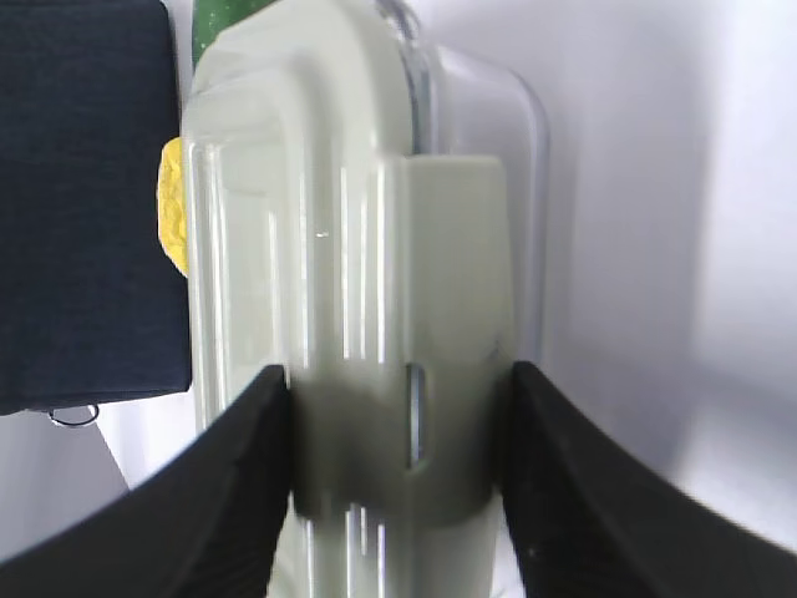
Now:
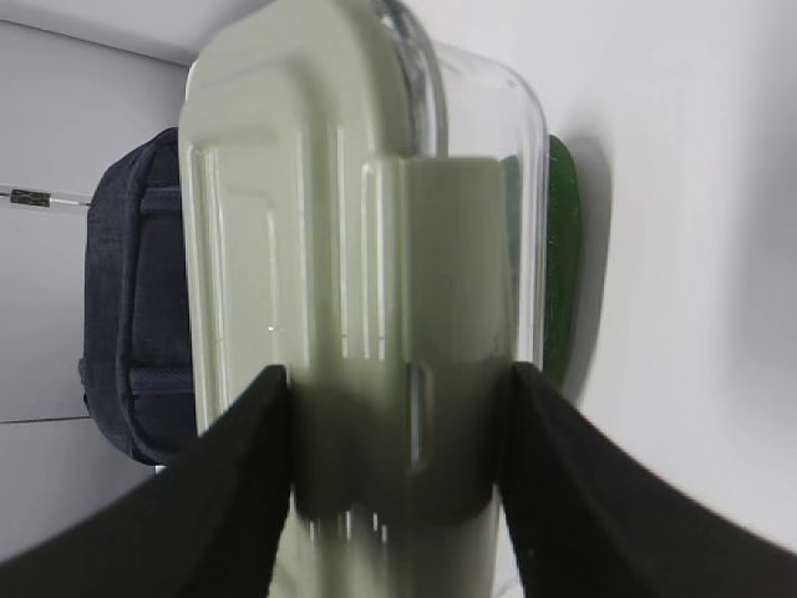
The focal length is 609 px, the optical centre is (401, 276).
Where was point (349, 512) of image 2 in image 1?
moved
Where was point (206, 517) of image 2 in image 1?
on the gripper
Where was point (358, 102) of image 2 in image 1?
moved
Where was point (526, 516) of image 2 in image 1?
on the gripper
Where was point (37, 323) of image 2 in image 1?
out of view
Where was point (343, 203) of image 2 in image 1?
moved
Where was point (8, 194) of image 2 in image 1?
out of view
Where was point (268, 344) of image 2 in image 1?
moved
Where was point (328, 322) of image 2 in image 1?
moved
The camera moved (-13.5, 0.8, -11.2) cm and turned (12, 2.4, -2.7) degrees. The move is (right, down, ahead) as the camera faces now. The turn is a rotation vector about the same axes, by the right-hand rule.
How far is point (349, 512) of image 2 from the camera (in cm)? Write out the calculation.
In image 1: it moved, so can't triangulate
Estimated depth ≈ 9.7 cm
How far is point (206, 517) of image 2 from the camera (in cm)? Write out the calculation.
In image 1: it moves with the camera, so can't triangulate
Estimated depth ≈ 7.0 cm
